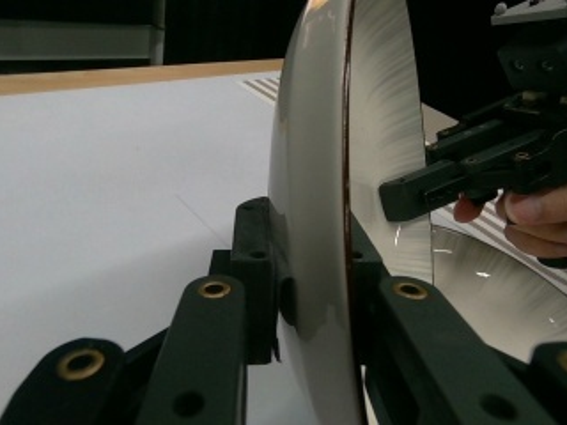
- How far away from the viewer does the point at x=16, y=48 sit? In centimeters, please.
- It's about 138.7 centimeters away.
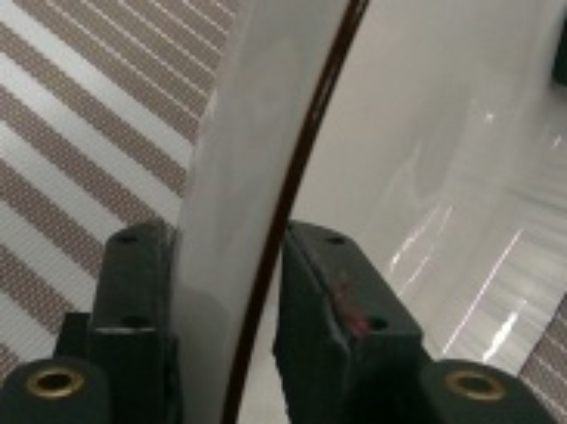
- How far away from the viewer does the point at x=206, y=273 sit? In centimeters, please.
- It's about 7.7 centimeters away.
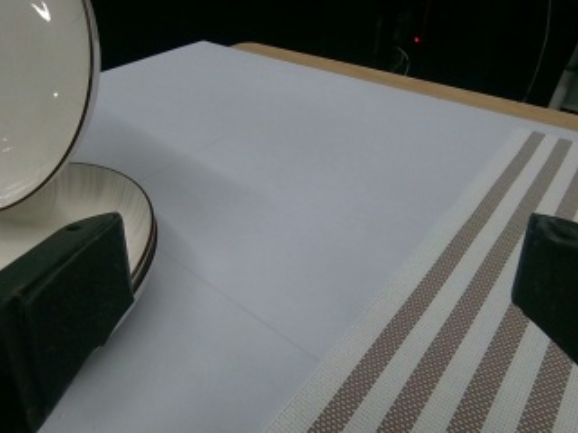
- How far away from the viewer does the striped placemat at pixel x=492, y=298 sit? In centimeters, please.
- It's about 21.8 centimeters away.
